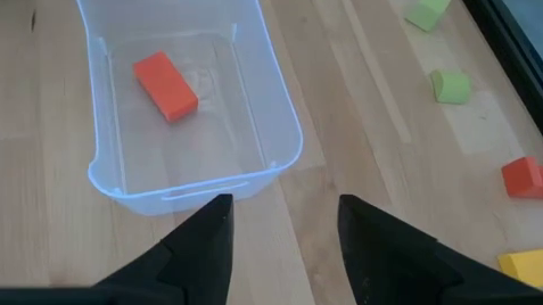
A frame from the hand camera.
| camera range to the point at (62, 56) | 333 mm |
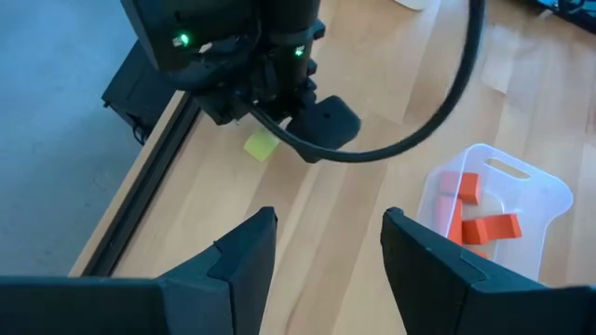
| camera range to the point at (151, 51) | 180 mm |
